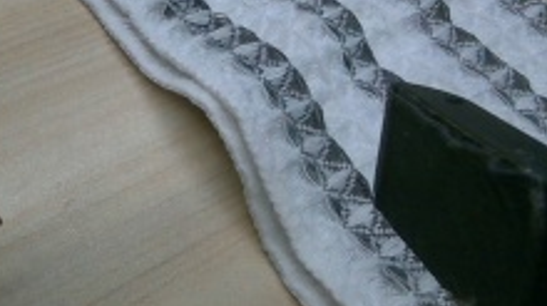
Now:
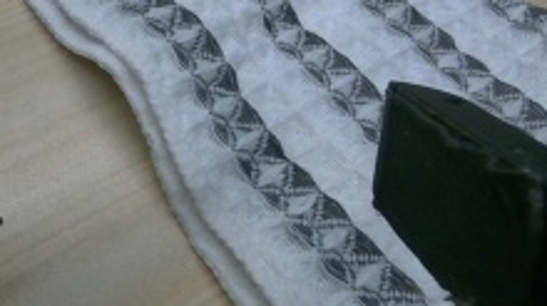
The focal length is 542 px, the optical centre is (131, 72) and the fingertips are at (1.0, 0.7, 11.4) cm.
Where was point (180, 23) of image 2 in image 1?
[266, 60]
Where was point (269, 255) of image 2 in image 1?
[367, 297]
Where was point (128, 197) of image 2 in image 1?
[218, 234]
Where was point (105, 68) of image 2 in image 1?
[197, 104]
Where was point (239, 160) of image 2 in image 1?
[331, 200]
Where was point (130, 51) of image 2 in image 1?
[222, 87]
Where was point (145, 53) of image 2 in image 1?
[237, 90]
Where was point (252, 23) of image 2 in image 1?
[332, 61]
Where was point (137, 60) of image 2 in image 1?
[231, 97]
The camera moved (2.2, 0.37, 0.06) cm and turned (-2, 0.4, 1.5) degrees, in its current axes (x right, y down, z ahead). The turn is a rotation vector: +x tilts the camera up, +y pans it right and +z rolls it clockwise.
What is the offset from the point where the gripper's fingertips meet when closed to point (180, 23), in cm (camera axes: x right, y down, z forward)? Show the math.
Match in image 1: (266, 60)
Lens distortion: small
Corrected for the turn = (266, 60) rotated by (2, -0.4, -1.5) degrees = (262, 38)
Shift in x = 262 - 180 = 82 px
Pixels from centre = 262 - 131 = 131 px
Depth = (focal length · move right - pixels from centre · move ahead) / shift = (542 · 2.2 - 131 · 0.06) / 82 = (1192.4 - 7.86) / 82 = 1184.54 / 82 = 14.4 cm
Right of the camera = (x - centre x) · depth / focal length = (180 - 131) · 14.4 / 542 = 1.3 cm
Down from the camera = (y - centre y) · depth / focal length = (23 - 72) · 14.4 / 542 = -1.3 cm
Offset = (right, down, depth) - fingertips = (1.3, -1.3, 14.4) - (1.0, 0.7, 11.4) = (0.3, -2.0, 3.0) cm
Between the fingers? no
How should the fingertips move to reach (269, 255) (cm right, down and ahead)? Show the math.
Match in image 1: (367, 297)
Lens distortion: small
Corrected for the turn = (367, 297) rotated by (2, -0.4, -1.5) degrees = (365, 268)
Shift in x = 365 - 269 = 96 px
Pixels from centre = 365 - 131 = 234 px
Depth = (focal length · move right - pixels from centre · move ahead) / shift = (542 · 2.2 - 234 · 0.06) / 96 = (1192.4 - 14.04) / 96 = 1178.36 / 96 = 12.3 cm
Right of the camera = (x - centre x) · depth / focal length = (269 - 131) · 12.3 / 542 = 3.1 cm
Down from the camera = (y - centre y) · depth / focal length = (255 - 72) · 12.3 / 542 = 4.2 cm
Offset = (right, down, depth) - fingertips = (3.1, 4.2, 12.3) - (1.0, 0.7, 11.4) = (2.1, 3.5, 0.9) cm
Between the fingers? no
